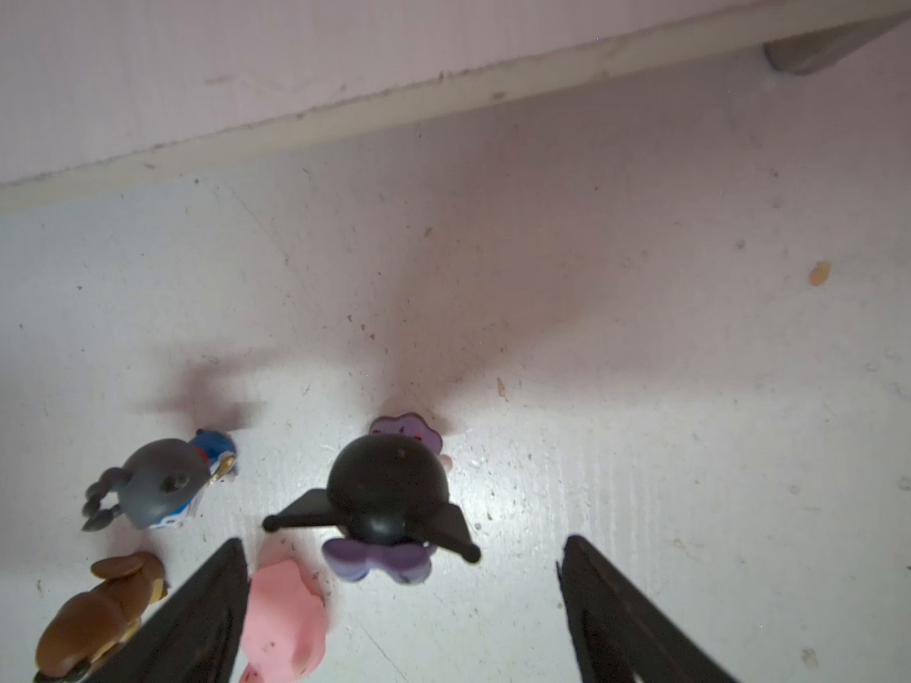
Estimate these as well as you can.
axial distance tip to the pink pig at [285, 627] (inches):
1.0
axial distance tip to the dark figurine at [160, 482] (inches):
1.4
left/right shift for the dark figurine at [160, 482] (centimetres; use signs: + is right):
-8.4
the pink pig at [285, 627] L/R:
left
